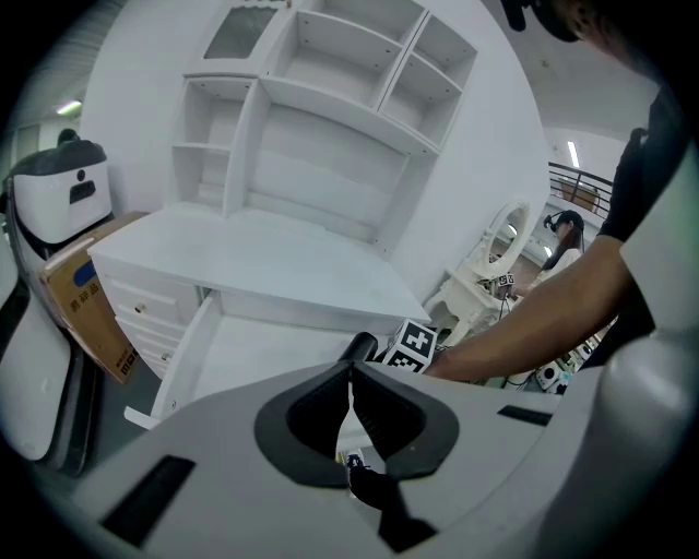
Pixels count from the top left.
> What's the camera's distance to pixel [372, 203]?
~0.813 meters
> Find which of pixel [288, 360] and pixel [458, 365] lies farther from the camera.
pixel [288, 360]
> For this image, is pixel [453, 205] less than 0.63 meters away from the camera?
no
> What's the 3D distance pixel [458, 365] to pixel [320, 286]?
~0.345 meters
